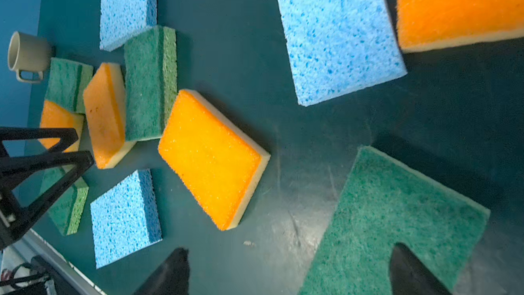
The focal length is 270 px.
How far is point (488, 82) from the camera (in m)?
0.151
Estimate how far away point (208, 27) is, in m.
0.280
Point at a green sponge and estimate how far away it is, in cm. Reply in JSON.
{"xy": [148, 50], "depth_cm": 29.9}
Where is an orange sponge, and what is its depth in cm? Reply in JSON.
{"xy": [214, 157], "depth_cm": 23.6}
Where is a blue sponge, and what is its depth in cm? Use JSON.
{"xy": [343, 51], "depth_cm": 18.5}
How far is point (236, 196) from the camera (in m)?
0.221
